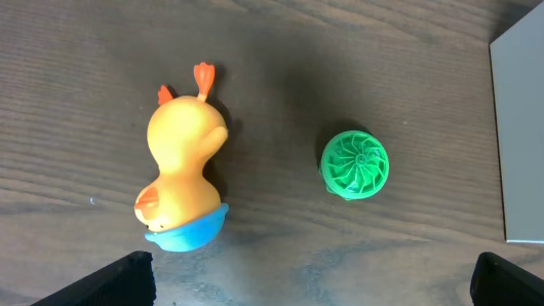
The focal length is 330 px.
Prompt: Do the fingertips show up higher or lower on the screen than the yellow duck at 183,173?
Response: lower

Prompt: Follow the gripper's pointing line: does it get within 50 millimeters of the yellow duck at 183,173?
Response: nope

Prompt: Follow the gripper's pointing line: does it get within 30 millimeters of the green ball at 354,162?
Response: nope

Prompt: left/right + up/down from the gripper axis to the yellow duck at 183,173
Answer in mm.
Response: 80 millimeters to the left / 34 millimeters down

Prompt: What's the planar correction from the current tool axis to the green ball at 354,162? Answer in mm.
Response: 34 millimeters to the right / 42 millimeters down

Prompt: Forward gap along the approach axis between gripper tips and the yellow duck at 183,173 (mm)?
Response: 116 millimeters

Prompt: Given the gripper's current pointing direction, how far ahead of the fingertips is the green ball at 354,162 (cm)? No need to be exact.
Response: 14 centimeters

